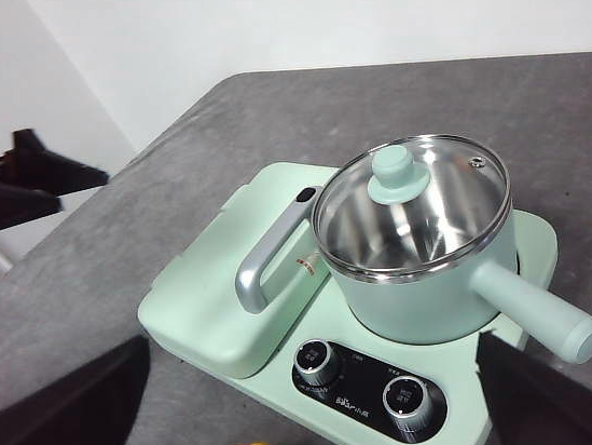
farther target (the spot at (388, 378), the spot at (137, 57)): the spot at (137, 57)
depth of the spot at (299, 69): 1008 millimeters
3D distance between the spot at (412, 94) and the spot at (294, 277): 448 millimeters
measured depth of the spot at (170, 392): 521 millimeters
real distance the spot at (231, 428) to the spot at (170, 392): 94 millimeters
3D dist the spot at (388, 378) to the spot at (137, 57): 1174 millimeters
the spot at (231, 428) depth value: 462 millimeters
